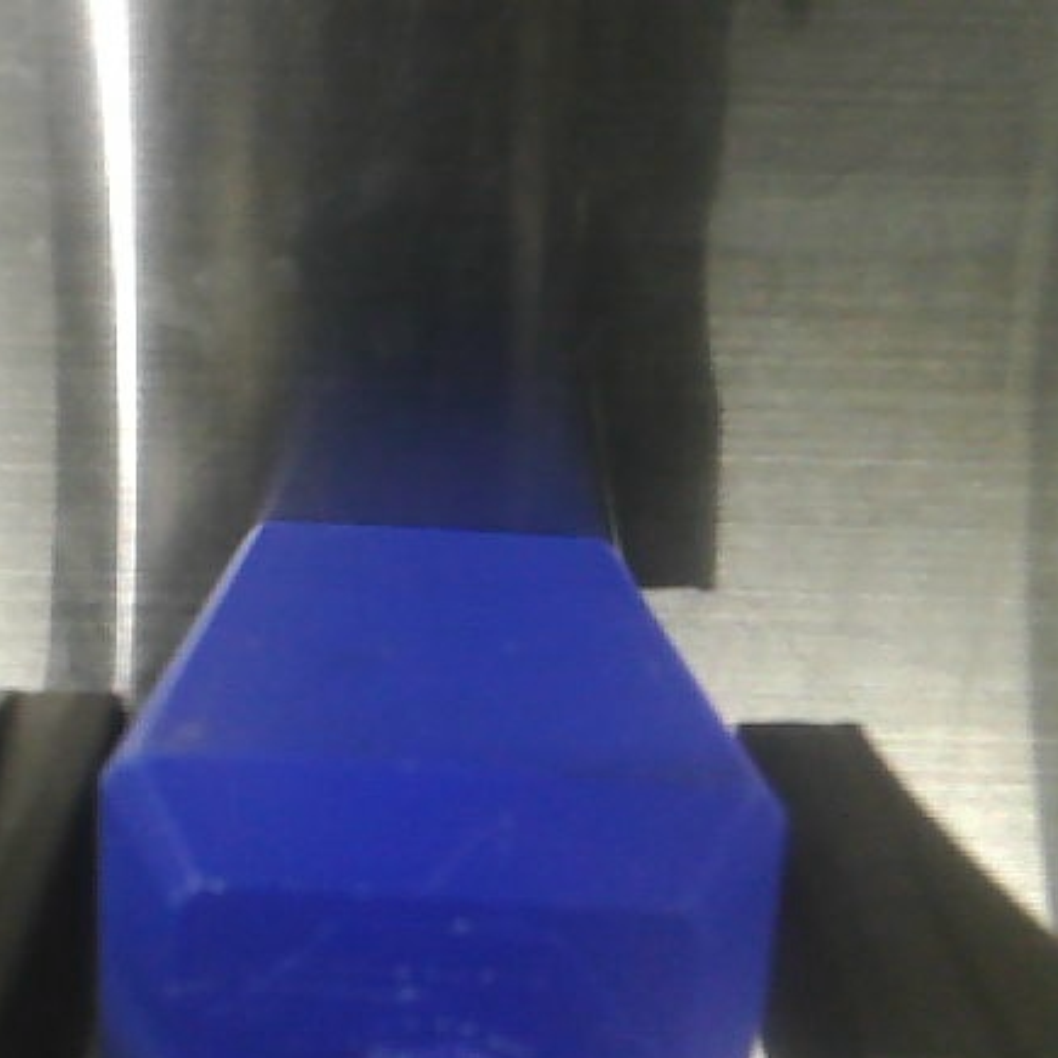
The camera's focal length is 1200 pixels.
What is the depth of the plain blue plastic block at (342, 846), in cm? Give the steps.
Actual size ≈ 4.5 cm
Edge pixels: (104, 841), (780, 856)
Apparent size = √((780 − 104)² + (856 − 841)²) = 676 px
Depth = focal length × actual size ÷ apparent size = 1200 × 4.5 ÷ 676 = 8.0 cm
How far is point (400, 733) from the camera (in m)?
0.086
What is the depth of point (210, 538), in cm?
14.9
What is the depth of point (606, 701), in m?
0.094
